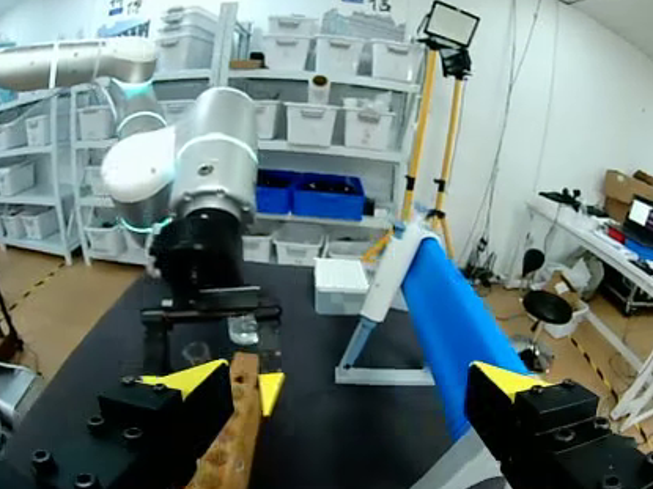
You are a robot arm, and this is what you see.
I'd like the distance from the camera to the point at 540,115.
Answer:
It's roughly 2.195 m from the lens.
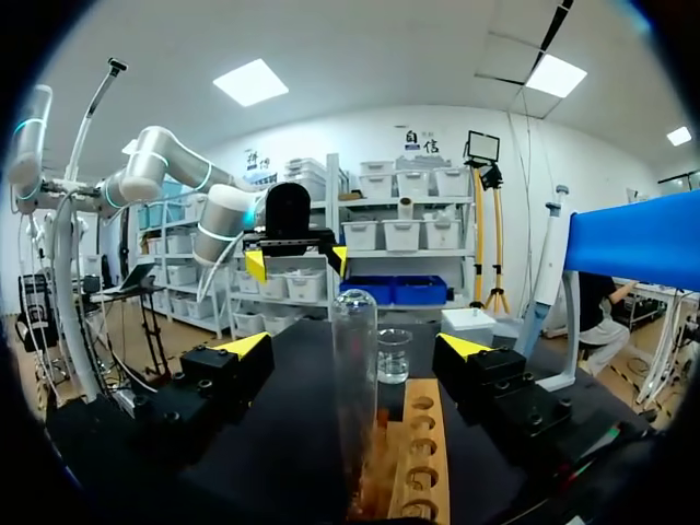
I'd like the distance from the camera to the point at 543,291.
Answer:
It's roughly 0.193 m from the lens.
